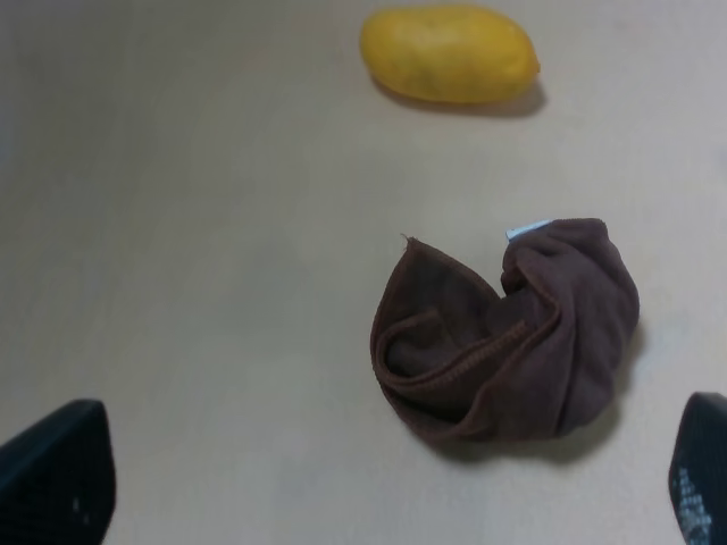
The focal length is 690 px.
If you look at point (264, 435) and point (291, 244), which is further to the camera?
point (291, 244)

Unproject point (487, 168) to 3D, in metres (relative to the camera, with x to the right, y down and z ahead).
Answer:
(0.082, -0.066, 0.453)

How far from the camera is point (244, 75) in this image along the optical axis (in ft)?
1.628

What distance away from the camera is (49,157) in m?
0.459

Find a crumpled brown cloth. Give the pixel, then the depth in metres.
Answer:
(511,335), 0.324 metres

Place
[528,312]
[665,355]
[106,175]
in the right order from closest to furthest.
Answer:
[528,312] → [665,355] → [106,175]

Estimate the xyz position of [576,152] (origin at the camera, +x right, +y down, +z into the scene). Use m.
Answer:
(0.141, -0.077, 0.459)

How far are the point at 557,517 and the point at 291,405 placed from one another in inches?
5.65

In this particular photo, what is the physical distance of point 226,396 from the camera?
0.370 meters

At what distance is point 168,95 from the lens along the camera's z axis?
486 mm

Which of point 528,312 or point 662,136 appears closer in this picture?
point 528,312

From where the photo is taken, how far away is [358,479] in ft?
1.139

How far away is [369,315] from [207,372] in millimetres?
95

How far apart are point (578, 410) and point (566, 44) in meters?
0.299

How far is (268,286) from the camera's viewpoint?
1.331 ft

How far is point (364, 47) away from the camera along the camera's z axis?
0.467m

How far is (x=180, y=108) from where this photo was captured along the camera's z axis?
1.576 ft

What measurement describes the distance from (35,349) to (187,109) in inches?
7.49
